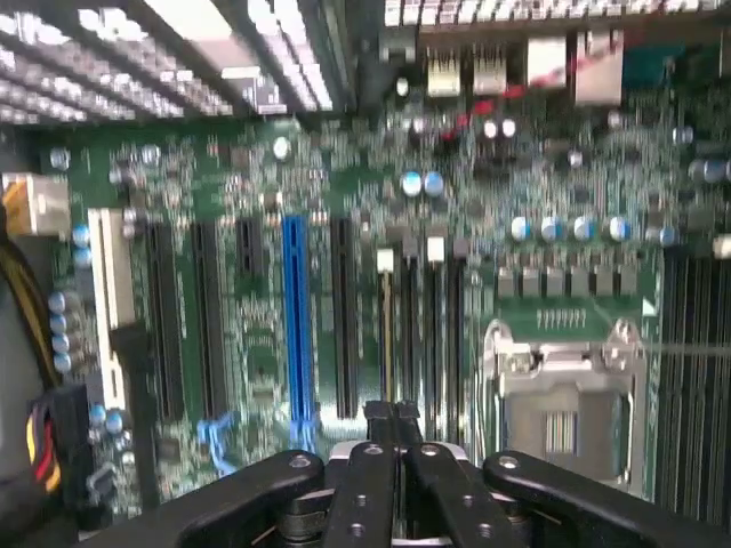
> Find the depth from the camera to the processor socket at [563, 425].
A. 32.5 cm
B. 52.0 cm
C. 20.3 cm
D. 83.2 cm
C.
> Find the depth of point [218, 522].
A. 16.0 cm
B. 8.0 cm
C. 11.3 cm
B.
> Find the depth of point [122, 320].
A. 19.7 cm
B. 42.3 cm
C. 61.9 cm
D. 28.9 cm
A.
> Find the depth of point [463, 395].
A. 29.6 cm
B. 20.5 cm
B.
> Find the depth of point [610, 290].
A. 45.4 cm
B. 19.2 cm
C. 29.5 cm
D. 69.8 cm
B.
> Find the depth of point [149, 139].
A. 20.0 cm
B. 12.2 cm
A.
